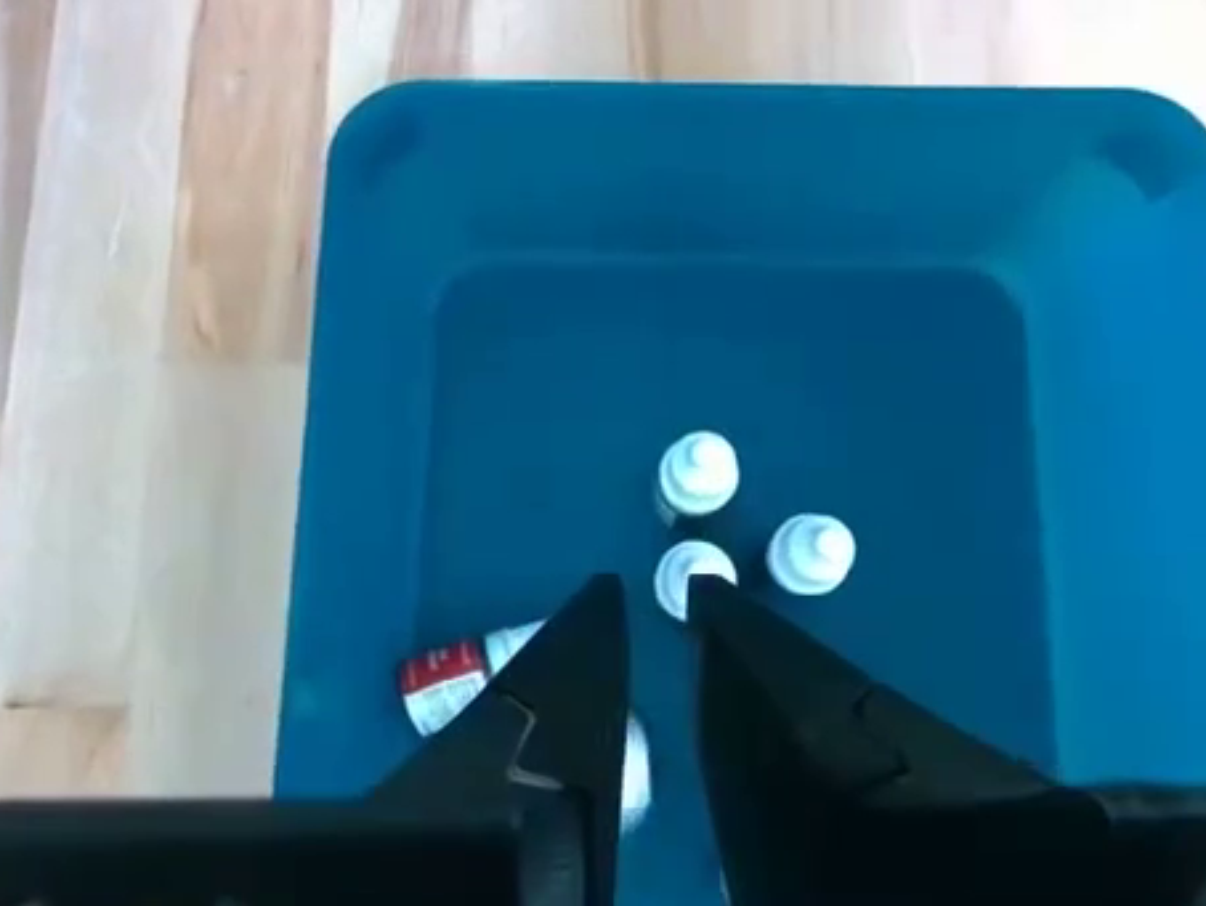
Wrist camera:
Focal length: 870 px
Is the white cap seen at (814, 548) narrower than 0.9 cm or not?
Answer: No
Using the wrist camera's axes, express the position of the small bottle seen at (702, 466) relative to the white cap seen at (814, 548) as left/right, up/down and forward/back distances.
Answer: 2.6 cm to the left, 1.9 cm up, 0.4 cm back
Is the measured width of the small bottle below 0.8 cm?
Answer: No
